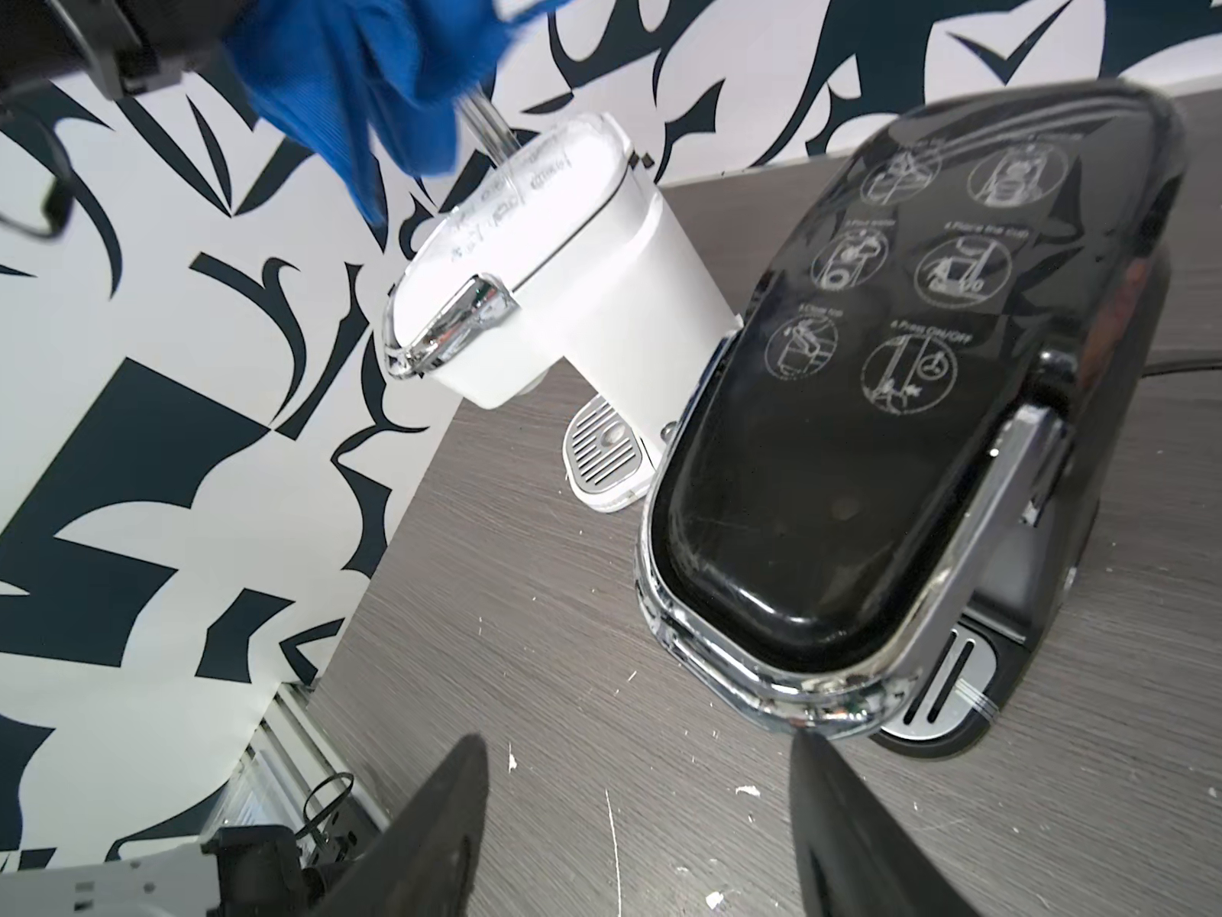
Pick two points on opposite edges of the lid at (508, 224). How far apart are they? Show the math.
Real size ≈ 18.0 cm
Opposite edges: (393, 335), (616, 123)
Size in pixels = √((616 - 393)² + (335 - 123)²) = 308 px
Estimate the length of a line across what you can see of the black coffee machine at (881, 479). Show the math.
Real size ≈ 18.8 cm
Opposite edges: (791, 729), (1022, 91)
Size in pixels = √((1022 - 791)² + (729 - 91)²) = 679 px
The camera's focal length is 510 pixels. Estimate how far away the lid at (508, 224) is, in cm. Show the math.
Distance = focal length · real size / size in pixels = 510 · 18.0 / 308 = 29.8 cm
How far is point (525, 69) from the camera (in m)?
0.62
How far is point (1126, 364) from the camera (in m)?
0.14
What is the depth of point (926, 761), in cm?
28.8
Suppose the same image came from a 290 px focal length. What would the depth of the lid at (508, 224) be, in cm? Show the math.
Distance = focal length · real size / size in pixels = 290 · 18.0 / 308 = 16.9 cm
